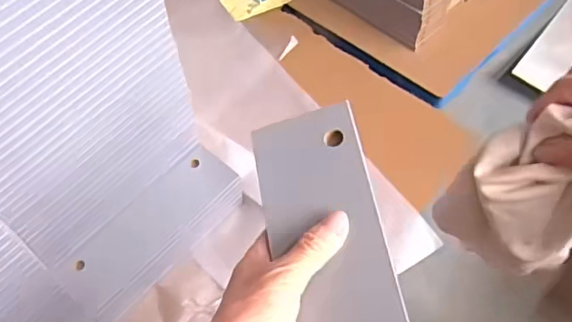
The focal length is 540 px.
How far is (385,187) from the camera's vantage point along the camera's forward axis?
0.81 metres

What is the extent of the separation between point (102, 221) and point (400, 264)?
42.3 cm

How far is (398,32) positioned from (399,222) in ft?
1.16

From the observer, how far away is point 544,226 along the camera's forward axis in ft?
1.40

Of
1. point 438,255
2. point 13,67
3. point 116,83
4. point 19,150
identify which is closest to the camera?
point 13,67

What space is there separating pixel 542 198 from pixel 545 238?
0.04 metres

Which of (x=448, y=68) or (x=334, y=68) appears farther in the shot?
(x=448, y=68)

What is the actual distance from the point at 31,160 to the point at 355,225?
356 millimetres

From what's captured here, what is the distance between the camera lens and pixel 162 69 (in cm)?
62.4

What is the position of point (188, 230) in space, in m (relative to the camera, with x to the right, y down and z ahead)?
(-0.142, 0.100, 0.764)

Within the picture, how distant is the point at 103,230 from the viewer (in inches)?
27.76

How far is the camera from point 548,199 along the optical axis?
1.351ft

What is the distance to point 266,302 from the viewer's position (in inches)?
13.27

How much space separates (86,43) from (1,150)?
13.4 centimetres

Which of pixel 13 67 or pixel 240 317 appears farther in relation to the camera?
pixel 13 67

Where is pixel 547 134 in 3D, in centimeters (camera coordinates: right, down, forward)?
(17.5, -1.8, 38.1)

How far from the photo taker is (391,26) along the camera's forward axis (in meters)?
0.97

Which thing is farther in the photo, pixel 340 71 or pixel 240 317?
pixel 340 71

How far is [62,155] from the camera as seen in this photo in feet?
1.90

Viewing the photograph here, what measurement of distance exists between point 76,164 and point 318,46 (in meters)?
0.51

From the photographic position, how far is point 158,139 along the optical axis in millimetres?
693

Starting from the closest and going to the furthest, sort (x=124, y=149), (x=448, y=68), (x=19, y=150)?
(x=19, y=150) < (x=124, y=149) < (x=448, y=68)

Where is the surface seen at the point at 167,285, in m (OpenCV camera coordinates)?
(-0.167, 0.174, 0.742)
